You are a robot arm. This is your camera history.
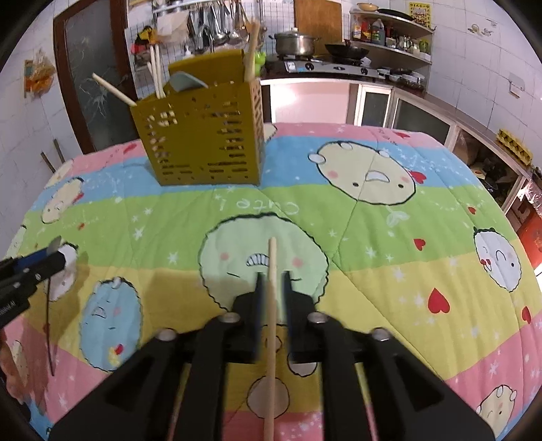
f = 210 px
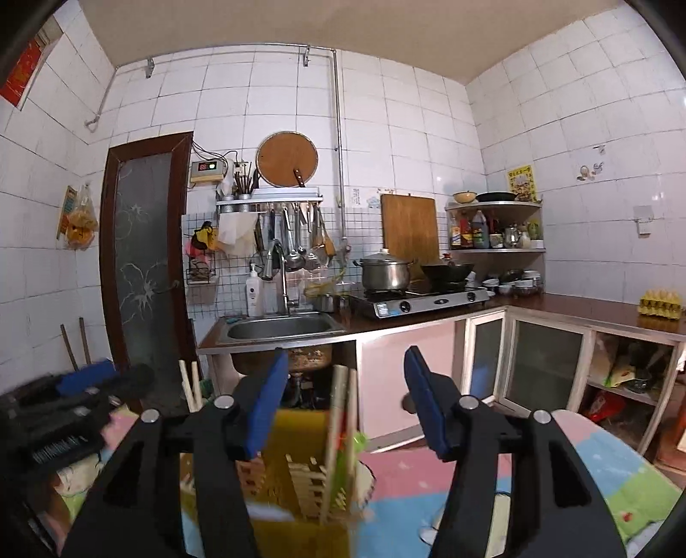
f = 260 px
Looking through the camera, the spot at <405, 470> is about 0.275 m away.
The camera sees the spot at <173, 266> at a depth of 1.275 m.
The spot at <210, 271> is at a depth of 1.248 m.
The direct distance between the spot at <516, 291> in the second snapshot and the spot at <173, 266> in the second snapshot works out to 2.117 m.
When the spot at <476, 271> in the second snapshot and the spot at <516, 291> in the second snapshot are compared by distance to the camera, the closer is the spot at <516, 291> in the second snapshot.
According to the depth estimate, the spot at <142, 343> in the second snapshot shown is 1.246 m from the camera.
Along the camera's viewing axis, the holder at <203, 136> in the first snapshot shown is 0.213 m out.
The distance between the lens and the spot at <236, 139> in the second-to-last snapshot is 0.216 m.
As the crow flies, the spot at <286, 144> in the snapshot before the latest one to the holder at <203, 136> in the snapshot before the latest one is 0.142 m.
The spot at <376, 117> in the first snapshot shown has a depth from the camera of 1.218 m.
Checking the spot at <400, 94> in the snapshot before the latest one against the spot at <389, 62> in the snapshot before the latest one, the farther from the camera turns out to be the spot at <389, 62> in the snapshot before the latest one.
